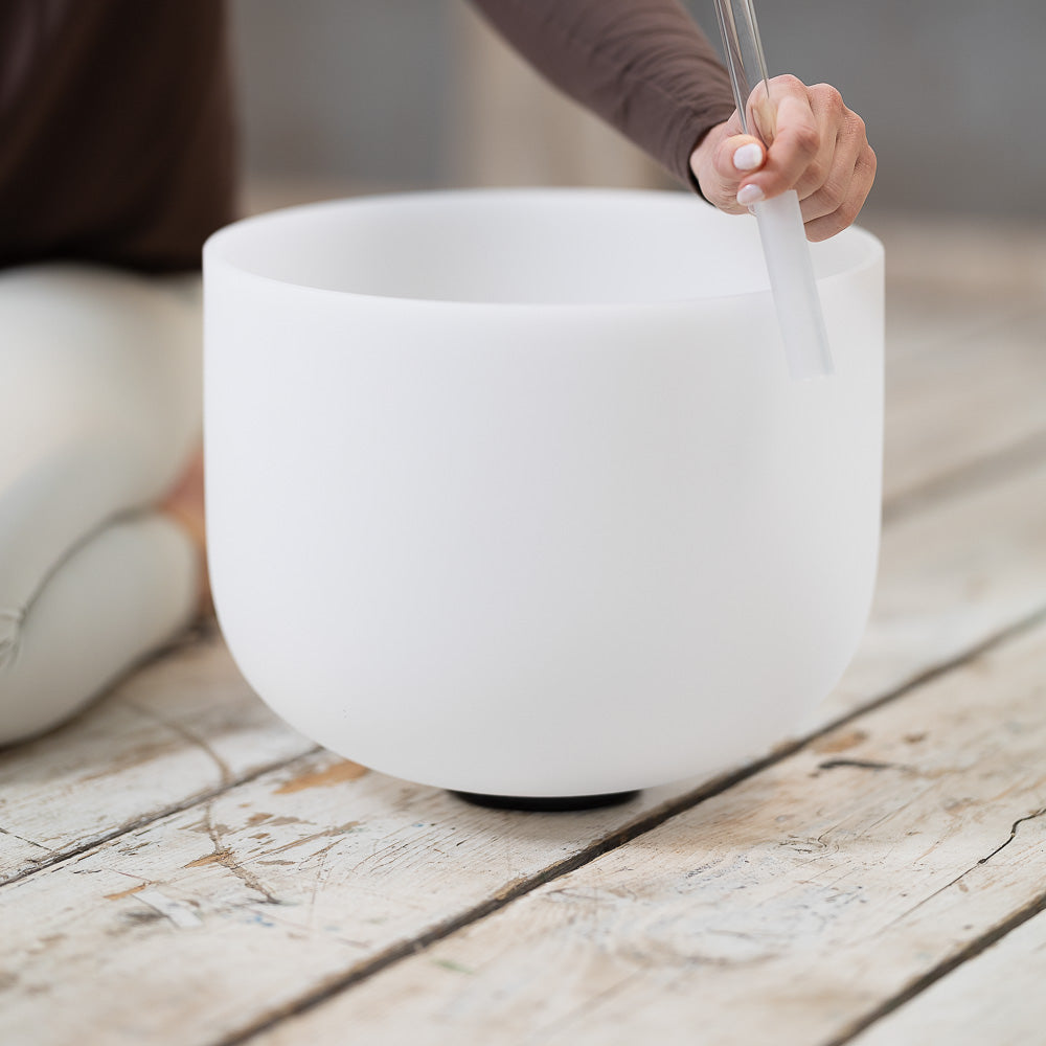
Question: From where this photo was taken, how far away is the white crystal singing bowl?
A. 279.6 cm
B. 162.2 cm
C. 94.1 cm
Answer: C. 94.1 cm

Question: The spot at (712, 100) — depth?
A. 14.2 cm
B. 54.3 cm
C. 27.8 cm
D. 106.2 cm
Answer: D. 106.2 cm

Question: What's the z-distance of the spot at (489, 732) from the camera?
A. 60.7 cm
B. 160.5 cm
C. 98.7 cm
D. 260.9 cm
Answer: C. 98.7 cm

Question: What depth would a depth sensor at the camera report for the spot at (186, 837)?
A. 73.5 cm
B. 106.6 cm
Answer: B. 106.6 cm

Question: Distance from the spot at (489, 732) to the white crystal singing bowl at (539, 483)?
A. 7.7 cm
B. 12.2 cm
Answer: B. 12.2 cm

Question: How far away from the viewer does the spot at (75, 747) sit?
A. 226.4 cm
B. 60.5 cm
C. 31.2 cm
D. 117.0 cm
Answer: D. 117.0 cm

